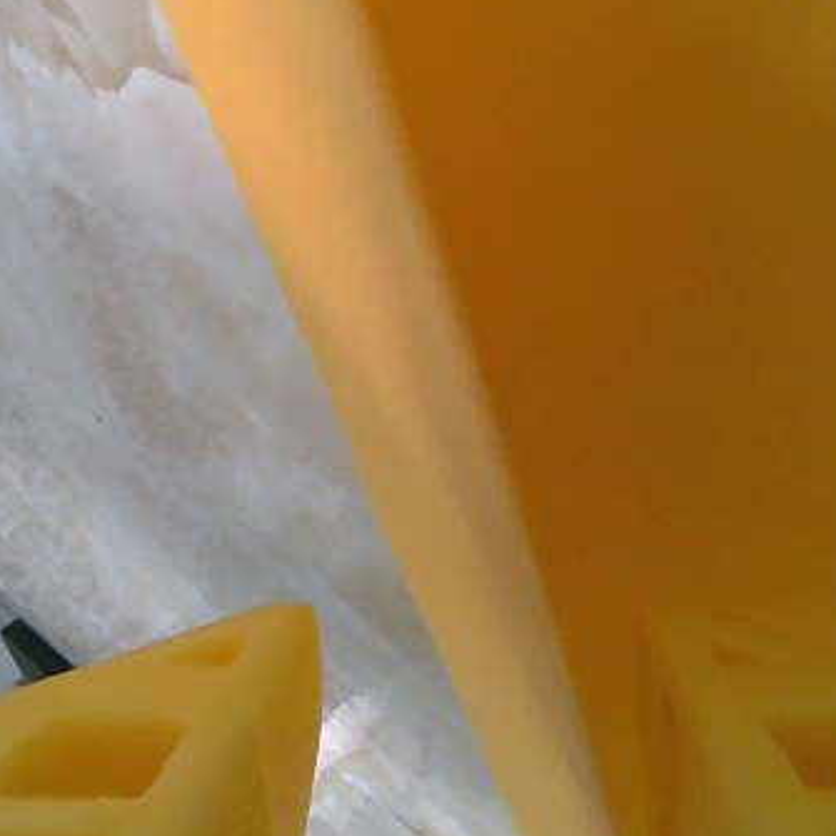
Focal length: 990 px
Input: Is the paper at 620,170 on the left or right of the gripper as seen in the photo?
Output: right
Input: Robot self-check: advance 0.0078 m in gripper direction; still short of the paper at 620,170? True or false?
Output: True
